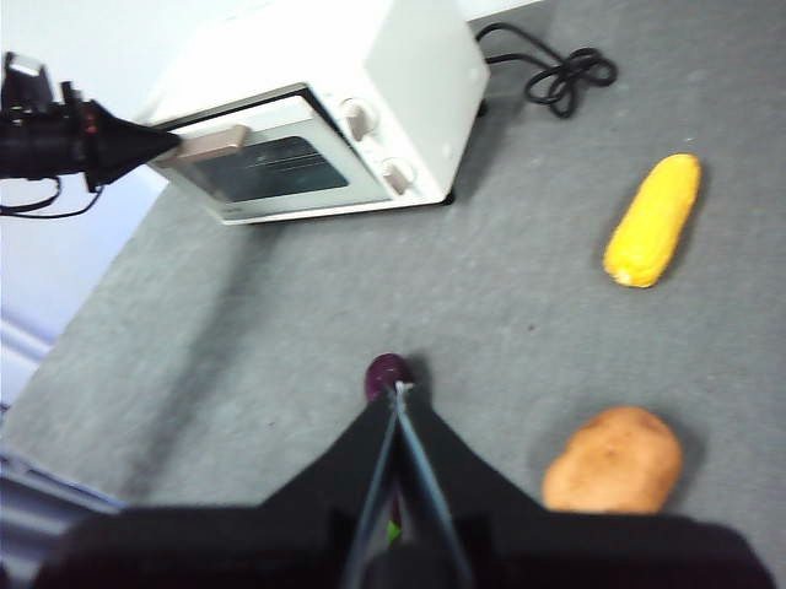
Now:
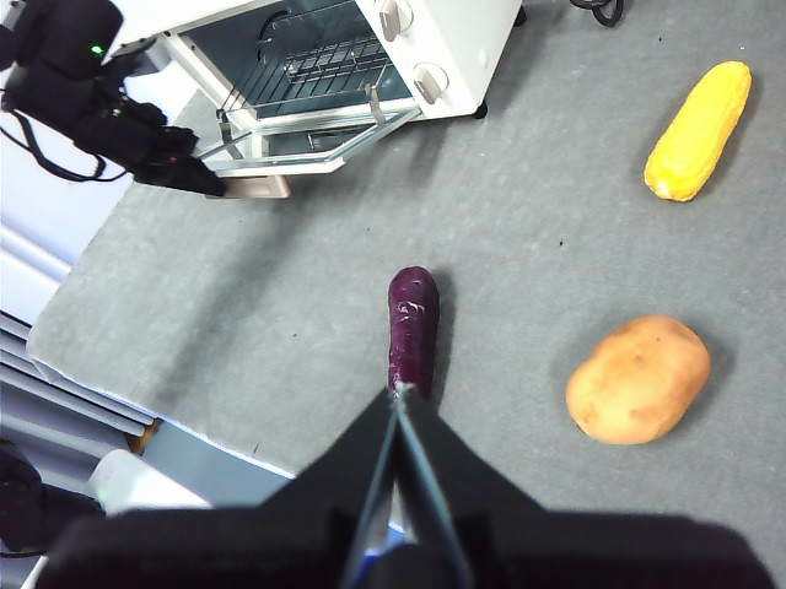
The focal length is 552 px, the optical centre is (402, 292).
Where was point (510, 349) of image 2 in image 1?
[486, 438]
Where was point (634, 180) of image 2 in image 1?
[596, 266]
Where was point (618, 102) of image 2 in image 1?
[578, 189]
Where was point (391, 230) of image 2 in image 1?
[366, 314]
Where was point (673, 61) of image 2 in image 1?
[627, 151]
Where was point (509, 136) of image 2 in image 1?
[477, 222]
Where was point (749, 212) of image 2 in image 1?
[708, 298]
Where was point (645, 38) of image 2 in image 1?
[599, 129]
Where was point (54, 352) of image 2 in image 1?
[28, 442]
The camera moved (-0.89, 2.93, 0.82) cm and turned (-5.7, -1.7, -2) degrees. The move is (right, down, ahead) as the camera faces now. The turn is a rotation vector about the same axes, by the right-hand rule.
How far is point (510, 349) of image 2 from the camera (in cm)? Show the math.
Match in image 1: (486, 438)
Lens distortion: small
Without the rotation = (486, 438) rotated by (5.7, 1.7, 2) degrees = (497, 384)
Parallax in y = 384 − 349 = 35 px
Pixels from centre = 384 − 292 = 92 px
Depth = (focal length × move down − pixels from centre × move ahead) / parallax = (552 × 2.93 − 92 × 0.82) / 35 = (1617.36 − 75.44) / 35 = 1541.92 / 35 = 44.1 cm
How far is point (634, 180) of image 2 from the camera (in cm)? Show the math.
Match in image 1: (596, 266)
Lens distortion: small
Without the rotation = (596, 266) rotated by (5.7, 1.7, 2) degrees = (618, 217)
Parallax in y = 217 − 180 = 37 px
Pixels from centre = 217 − 292 = -75 px
Depth = (focal length × move down − pixels from centre × move ahead) / parallax = (552 × 2.93 − (-75) × 0.82) / 37 = (1617.36 − (-61.5)) / 37 = 1678.86 / 37 = 45.4 cm
